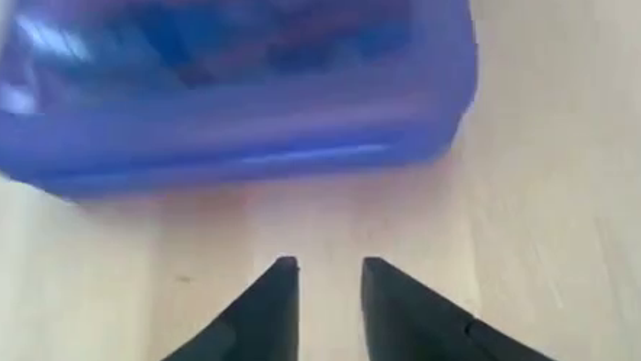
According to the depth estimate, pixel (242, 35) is 22.9 cm from the camera.
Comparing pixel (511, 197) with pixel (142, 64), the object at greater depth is pixel (142, 64).
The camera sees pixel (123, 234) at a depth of 21.2 cm.
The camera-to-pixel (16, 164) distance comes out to 18.0 cm.
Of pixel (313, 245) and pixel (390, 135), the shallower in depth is pixel (390, 135).
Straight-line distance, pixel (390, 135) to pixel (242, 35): 10.5 cm.
